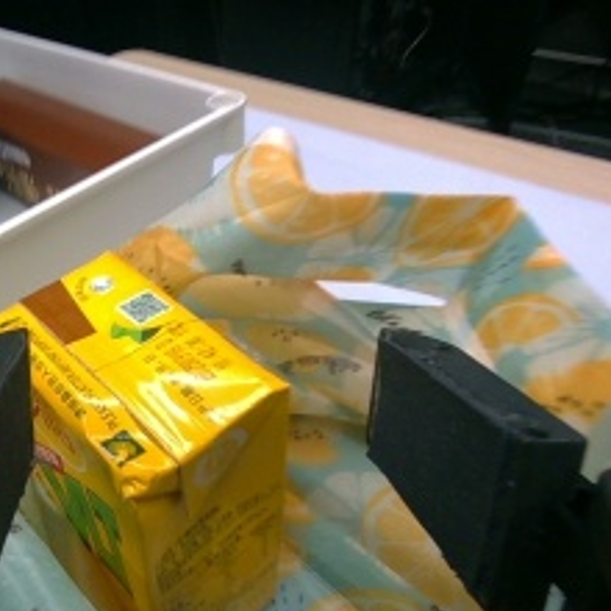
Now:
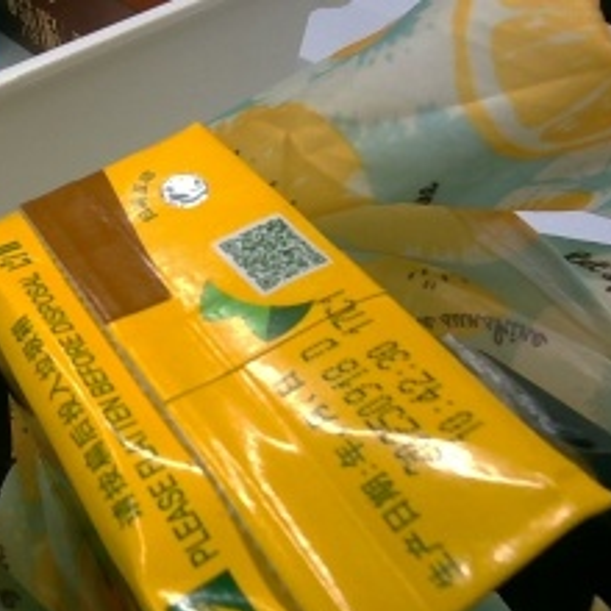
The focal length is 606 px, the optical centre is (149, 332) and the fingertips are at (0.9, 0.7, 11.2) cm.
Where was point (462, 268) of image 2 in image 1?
[299, 324]
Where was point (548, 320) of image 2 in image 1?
[359, 354]
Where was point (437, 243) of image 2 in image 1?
[277, 308]
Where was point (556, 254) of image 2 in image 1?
[352, 310]
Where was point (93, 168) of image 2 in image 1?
[55, 278]
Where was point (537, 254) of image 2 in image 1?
[336, 309]
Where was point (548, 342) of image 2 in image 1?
[361, 369]
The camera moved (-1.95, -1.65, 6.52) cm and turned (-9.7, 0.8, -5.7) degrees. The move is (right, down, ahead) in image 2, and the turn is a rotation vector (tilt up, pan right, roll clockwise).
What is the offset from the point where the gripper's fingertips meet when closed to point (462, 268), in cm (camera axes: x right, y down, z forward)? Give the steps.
In image 1: (299, 324)
Lens distortion: small
With the camera's turn undone = (299, 324) rotated by (9.7, -0.8, 5.7) degrees = (297, 235)
Parallax in x = 297 - 462 = -165 px
Pixels from centre = 297 - 149 = 148 px
Depth = (focal length × move right - pixels from centre × move ahead) / parallax = (606 × (-1.95) - 148 × 6.52) / (-165) = (-1181.7 - 964.96) / (-165) = -2146.66 / (-165) = 13.0 cm
Right of the camera = (x - centre x) × depth / focal length = (462 - 149) × 13.0 / 606 = 6.7 cm
Down from the camera = (y - centre y) × depth / focal length = (268 - 332) × 13.0 / 606 = -1.4 cm
From the fingertips = (right, down, depth) - fingertips = (6.7, -1.4, 13.0) - (0.9, 0.7, 11.2) = (5.8, -2.1, 1.8) cm
Between the fingers? no
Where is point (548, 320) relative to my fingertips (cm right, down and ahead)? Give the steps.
In image 1: (359, 354)
Lens distortion: small
With the camera's turn undone = (359, 354) rotated by (9.7, -0.8, 5.7) degrees = (353, 272)
Parallax in x = 353 - 548 = -195 px
Pixels from centre = 353 - 149 = 204 px
Depth = (focal length × move right - pixels from centre × move ahead) / parallax = (606 × (-1.95) - 204 × 6.52) / (-195) = (-1181.7 - 1330.08) / (-195) = -2511.78 / (-195) = 12.9 cm
Right of the camera = (x - centre x) × depth / focal length = (548 - 149) × 12.9 / 606 = 8.5 cm
Down from the camera = (y - centre y) × depth / focal length = (320 - 332) × 12.9 / 606 = -0.3 cm
From the fingertips = (right, down, depth) - fingertips = (8.5, -0.3, 12.9) - (0.9, 0.7, 11.2) = (7.6, -1.0, 1.7) cm
Between the fingers? no
